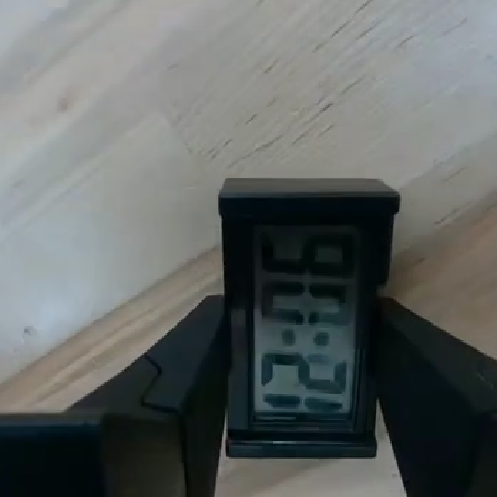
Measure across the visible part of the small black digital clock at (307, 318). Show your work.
Real span ≈ 3.0 cm
Edge pixels: (228, 318), (373, 318)
Span in pixels = 373 - 228 = 145 px
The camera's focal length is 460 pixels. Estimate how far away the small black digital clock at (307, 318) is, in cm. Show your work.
Depth = focal length × real span / span in pixels = 460 × 3.0 / 145 = 9.5 cm
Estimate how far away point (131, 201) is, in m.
0.105
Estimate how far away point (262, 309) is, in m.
0.095
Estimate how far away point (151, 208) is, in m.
0.105
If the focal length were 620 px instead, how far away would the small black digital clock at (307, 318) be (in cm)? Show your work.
Depth = focal length × real span / span in pixels = 620 × 3.0 / 145 = 12.8 cm
